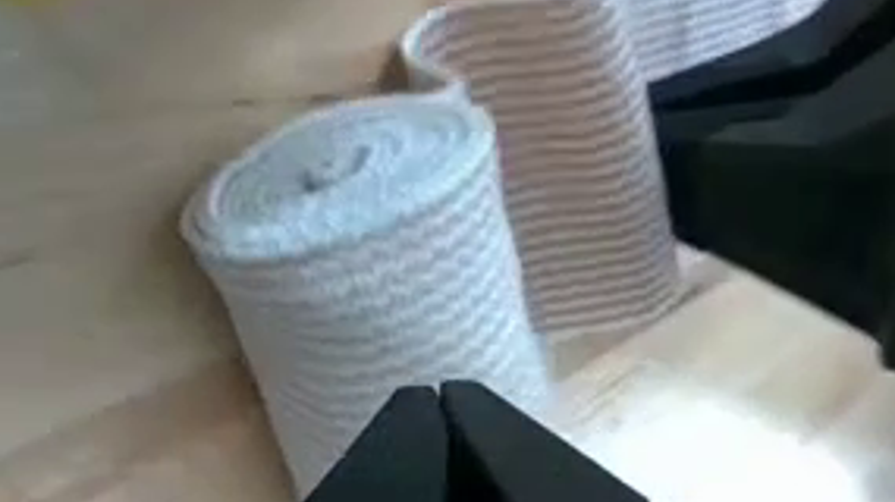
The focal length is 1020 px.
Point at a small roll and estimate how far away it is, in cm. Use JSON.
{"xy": [350, 233], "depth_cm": 14.4}
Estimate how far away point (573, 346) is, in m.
0.24
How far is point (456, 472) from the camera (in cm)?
8.5
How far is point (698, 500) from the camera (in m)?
0.31
